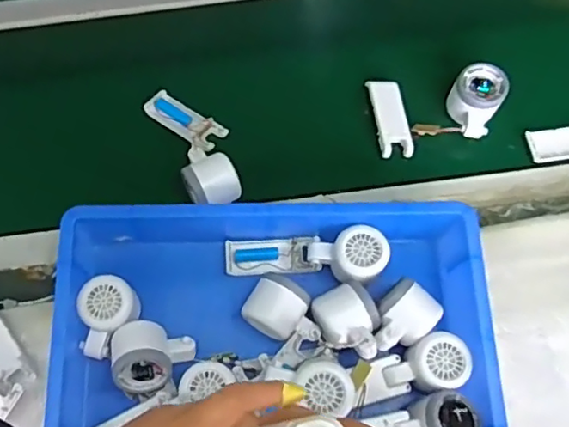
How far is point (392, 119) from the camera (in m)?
0.69
